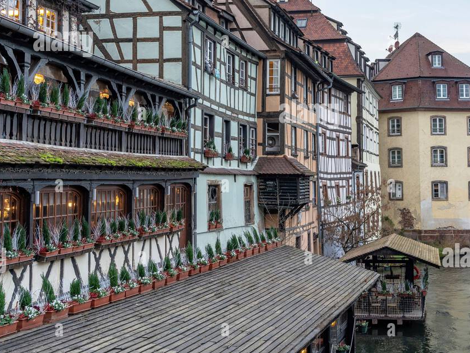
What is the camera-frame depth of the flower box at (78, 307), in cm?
1042.2
